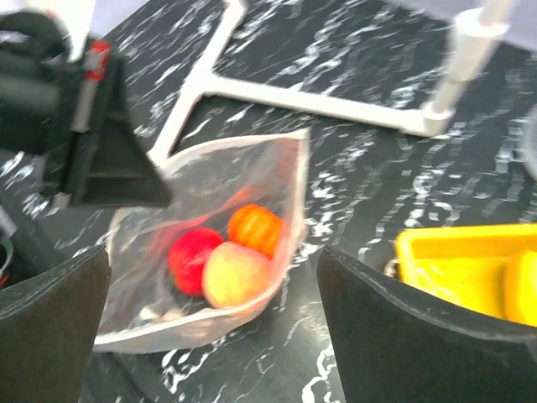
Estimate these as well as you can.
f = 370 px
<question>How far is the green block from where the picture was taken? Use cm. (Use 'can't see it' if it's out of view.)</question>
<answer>can't see it</answer>
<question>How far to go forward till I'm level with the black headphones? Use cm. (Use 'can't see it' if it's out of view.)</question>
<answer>can't see it</answer>
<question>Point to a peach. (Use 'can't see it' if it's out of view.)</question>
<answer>(236, 274)</answer>
